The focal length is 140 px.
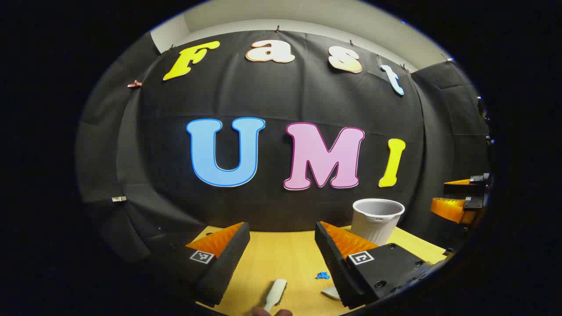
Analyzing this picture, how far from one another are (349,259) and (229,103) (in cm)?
60.1

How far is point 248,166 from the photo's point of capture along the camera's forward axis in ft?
1.801

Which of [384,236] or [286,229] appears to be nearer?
[384,236]

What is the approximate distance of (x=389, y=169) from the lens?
61.2 cm

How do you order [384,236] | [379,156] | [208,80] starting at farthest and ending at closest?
[379,156] → [208,80] → [384,236]

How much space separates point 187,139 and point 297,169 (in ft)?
1.616

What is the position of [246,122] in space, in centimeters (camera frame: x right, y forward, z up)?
(-13.4, 51.1, 17.0)

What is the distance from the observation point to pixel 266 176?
576mm

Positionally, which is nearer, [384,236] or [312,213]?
[384,236]

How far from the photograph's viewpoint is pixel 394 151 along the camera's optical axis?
59.5 cm

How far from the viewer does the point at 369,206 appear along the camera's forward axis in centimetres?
52.6

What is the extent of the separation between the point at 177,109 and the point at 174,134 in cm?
13.4

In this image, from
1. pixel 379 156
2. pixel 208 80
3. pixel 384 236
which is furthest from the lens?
pixel 379 156

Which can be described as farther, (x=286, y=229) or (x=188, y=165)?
(x=286, y=229)

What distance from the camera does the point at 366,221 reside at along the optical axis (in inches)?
15.45

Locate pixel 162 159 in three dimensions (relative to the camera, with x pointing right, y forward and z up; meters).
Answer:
(-0.564, 0.496, 0.011)

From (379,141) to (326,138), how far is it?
309mm

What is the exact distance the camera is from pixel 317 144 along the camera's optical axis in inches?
21.83

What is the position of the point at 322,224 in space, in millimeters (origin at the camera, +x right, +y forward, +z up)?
(45, 133, -78)

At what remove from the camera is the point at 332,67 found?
0.501 metres

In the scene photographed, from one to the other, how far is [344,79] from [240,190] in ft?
2.502

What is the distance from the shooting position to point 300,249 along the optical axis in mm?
536

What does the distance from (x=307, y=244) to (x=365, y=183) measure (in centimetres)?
45.5
